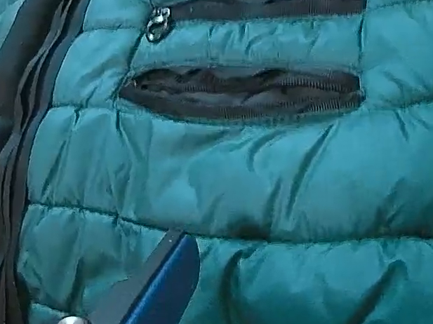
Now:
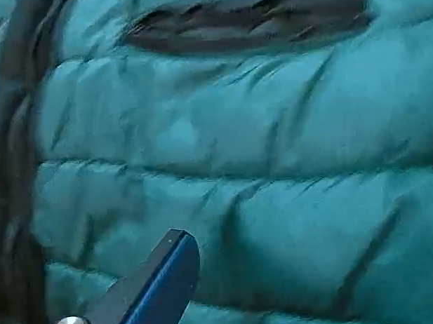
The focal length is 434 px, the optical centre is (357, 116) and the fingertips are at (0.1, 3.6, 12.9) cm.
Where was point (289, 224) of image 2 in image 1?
[286, 282]
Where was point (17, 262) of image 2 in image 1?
out of view
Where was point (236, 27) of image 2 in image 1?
[233, 94]
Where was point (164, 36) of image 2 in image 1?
[161, 95]
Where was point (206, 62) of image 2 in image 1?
[206, 126]
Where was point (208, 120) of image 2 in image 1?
[208, 183]
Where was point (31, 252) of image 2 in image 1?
[16, 291]
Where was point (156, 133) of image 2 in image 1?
[153, 190]
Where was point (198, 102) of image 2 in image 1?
[198, 164]
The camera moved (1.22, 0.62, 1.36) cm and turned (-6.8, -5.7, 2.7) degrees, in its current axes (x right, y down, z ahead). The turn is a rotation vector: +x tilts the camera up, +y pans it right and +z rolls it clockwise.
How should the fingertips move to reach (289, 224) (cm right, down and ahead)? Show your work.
Same point in image 1: (286, 282)
Lens distortion: large, but it has little effect on this depth
With the camera's turn undone = (286, 282) rotated by (6.8, 5.7, -2.7) degrees = (338, 226)
Shift in x = 338 - 289 = 49 px
Pixels from centre = 338 - 357 = -19 px
Depth = (focal length × move right - pixels from centre × move ahead) / shift = (434 × 1.22 - (-19) × 1.36) / 49 = (529.48 - (-25.84)) / 49 = 555.32 / 49 = 11.3 cm
Right of the camera = (x - centre x) × depth / focal length = (289 - 357) × 11.3 / 434 = -1.8 cm
Down from the camera = (y - centre y) × depth / focal length = (224 - 116) × 11.3 / 434 = 2.8 cm
Offset = (right, down, depth) - fingertips = (-1.8, 2.8, 11.3) - (0.1, 3.6, 12.9) = (-1.9, -0.8, -1.6) cm
Is that point where the fingertips would close? maybe
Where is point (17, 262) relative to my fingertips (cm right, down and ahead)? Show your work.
Same point in image 1: out of view, so can't triangulate
Estimated depth ≈ 15.9 cm
Right of the camera ≈ -17.1 cm
Down from the camera ≈ 7.3 cm
Offset = (right, down, depth) - fingertips = (-17.1, 7.3, 15.9) - (0.1, 3.6, 12.9) = (-17.2, 3.7, 3.0) cm
Is that point where the fingertips would close? no
